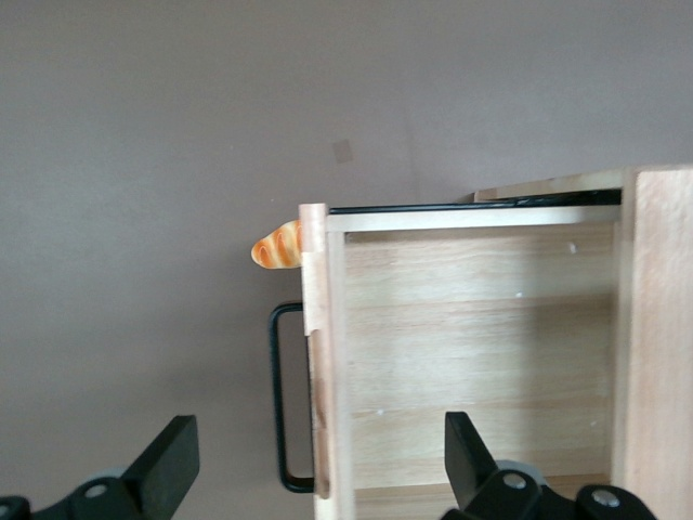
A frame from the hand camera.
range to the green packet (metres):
no green packet in this image
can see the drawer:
yep
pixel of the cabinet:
(656, 324)
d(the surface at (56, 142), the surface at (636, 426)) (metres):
0.715
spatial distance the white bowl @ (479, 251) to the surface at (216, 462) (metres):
not in the image
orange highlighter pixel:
not in frame
